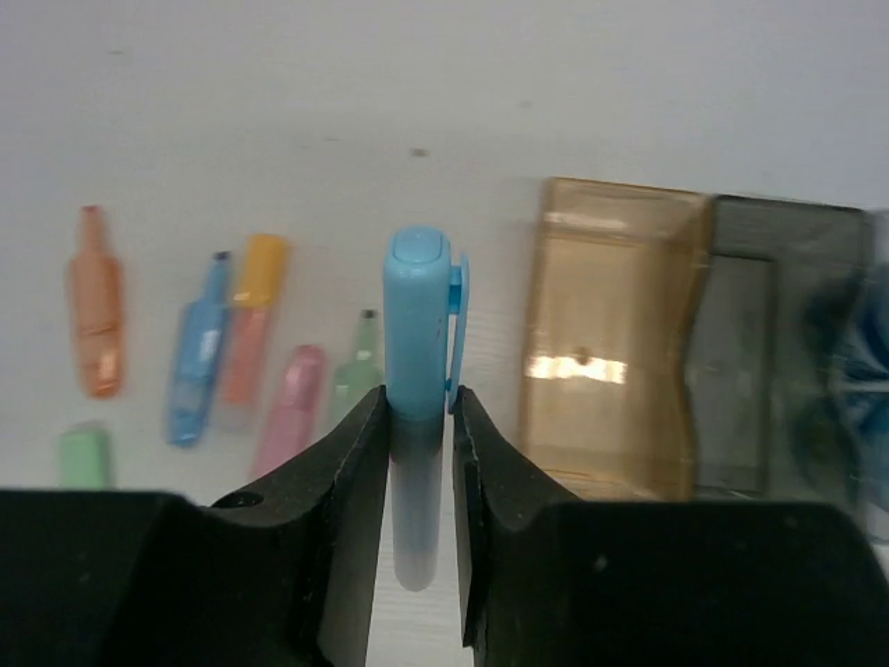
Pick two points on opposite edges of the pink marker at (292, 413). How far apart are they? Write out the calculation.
Real span: about 2.6 cm
Endpoints: (271, 407), (314, 421)
Span in pixels = sqrt((314 - 271)^2 + (421 - 407)^2) = 45 px
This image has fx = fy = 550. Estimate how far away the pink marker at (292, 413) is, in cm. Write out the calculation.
Depth = focal length * real span / span in pixels = 550 * 2.6 / 45 = 31.8 cm
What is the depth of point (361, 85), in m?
0.343
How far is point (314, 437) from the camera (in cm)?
32.0
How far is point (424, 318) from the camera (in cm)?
11.6
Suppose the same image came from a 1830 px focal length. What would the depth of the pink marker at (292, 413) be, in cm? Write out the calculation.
Depth = focal length * real span / span in pixels = 1830 * 2.6 / 45 = 105.7 cm
